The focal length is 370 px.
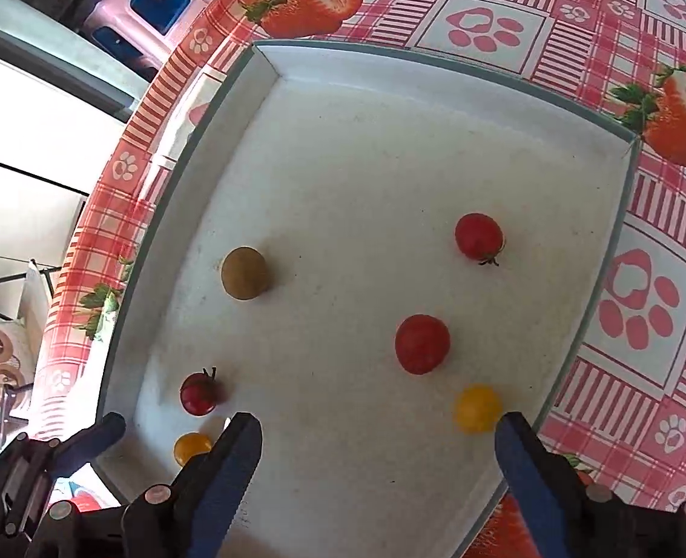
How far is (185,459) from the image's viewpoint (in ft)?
0.557

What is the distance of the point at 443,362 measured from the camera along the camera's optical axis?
152 mm

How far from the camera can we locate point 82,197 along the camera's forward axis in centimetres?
109.8

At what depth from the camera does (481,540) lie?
134mm

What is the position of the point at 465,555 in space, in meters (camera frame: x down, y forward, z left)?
(0.131, 0.135, -0.056)

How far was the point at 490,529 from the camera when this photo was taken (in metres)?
0.134

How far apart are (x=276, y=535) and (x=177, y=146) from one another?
24.0 cm

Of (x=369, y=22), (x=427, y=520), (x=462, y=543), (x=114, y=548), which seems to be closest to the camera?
(x=114, y=548)

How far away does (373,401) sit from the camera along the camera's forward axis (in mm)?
159

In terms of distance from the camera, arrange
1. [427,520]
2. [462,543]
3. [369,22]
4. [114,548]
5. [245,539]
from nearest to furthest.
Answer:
1. [114,548]
2. [462,543]
3. [427,520]
4. [245,539]
5. [369,22]

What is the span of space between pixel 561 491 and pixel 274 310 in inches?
5.95

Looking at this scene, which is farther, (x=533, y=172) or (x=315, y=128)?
(x=315, y=128)

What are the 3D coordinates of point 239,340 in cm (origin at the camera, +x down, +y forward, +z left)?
(3.1, 18.9, 5.5)

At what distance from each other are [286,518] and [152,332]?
13.6 centimetres

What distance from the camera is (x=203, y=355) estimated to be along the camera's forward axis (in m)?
0.197

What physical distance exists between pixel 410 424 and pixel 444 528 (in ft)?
0.179

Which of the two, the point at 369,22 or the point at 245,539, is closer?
the point at 245,539

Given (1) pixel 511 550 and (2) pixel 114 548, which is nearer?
(2) pixel 114 548

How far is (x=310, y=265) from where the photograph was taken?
181 mm

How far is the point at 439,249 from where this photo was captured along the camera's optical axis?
0.527 ft

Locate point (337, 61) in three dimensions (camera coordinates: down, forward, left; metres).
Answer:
(-0.118, 0.177, 0.005)

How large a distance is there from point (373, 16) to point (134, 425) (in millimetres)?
317

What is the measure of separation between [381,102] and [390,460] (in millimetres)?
180
